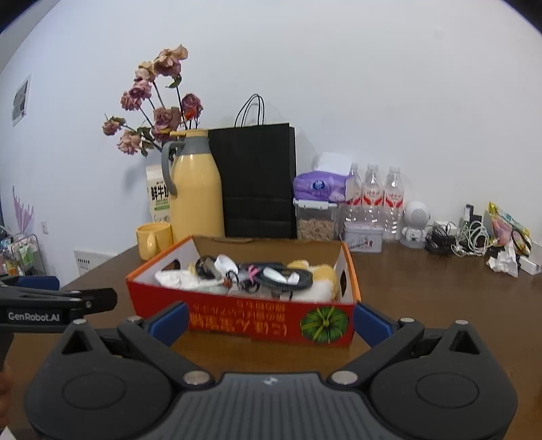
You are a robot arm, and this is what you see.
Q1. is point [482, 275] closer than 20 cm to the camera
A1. no

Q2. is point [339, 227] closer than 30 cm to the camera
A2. no

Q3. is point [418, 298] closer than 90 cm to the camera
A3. yes

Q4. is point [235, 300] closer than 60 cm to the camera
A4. yes

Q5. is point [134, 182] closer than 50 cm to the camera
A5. no

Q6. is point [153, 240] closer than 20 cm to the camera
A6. no

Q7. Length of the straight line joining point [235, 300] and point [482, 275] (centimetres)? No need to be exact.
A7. 58

